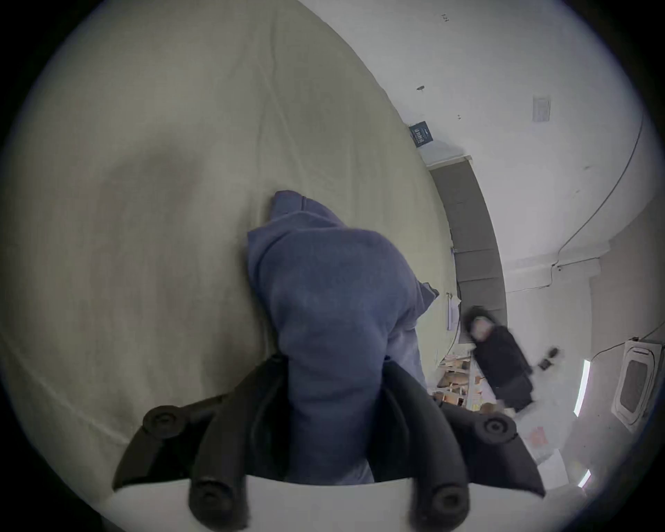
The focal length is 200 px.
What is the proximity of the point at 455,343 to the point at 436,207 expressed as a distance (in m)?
0.65

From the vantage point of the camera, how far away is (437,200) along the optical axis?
914mm

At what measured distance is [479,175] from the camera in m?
1.17

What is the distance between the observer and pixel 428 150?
1.06 m

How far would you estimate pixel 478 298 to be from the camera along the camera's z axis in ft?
2.66

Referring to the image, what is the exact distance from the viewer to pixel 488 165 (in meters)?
1.05

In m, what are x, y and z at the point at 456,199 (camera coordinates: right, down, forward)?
(0.738, -0.403, 0.983)

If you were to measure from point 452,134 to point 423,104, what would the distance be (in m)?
0.31

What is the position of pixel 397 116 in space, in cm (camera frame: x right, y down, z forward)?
(27.5, -64.8, 65.3)

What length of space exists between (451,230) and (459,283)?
0.992ft

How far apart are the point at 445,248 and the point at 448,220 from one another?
312mm

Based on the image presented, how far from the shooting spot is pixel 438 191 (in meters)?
1.06

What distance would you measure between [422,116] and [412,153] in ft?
1.54

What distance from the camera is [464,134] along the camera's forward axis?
2.830 ft

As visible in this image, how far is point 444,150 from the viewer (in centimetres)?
103.0

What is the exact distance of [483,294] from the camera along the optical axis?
0.80m

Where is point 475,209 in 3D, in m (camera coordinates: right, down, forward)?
(0.818, -0.332, 0.910)
